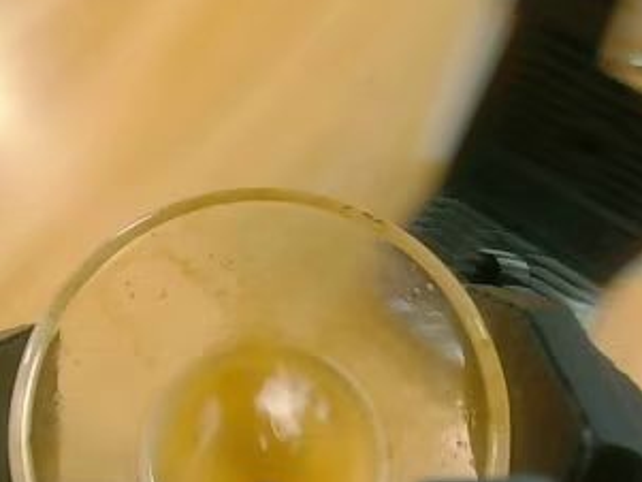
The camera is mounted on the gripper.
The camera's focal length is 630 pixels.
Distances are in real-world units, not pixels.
<question>Length of the straight line joining the spot at (50, 41) and the spot at (361, 86)? Roughly is fine.</question>
<answer>16 cm</answer>
<question>Which one is farther, camera-wise: the spot at (60, 146) or the spot at (476, 124)?</question>
<answer>the spot at (60, 146)</answer>
<question>what depth is the spot at (361, 86) at
Roughly is fine.</question>
<answer>34 cm</answer>
<question>Camera-to-spot at (50, 41) range? Roughly is fine.</question>
<answer>33 cm</answer>
<question>Quick sanity check: the spot at (355, 58) more than 20 cm out from the camera? (Y/N)</question>
<answer>Y</answer>
<question>How far from the camera would you say the spot at (434, 126) is? Roughly is fine.</question>
<answer>33 cm</answer>
<question>What's the camera depth reading for the spot at (523, 111)? Roughly is fine.</question>
<answer>23 cm</answer>
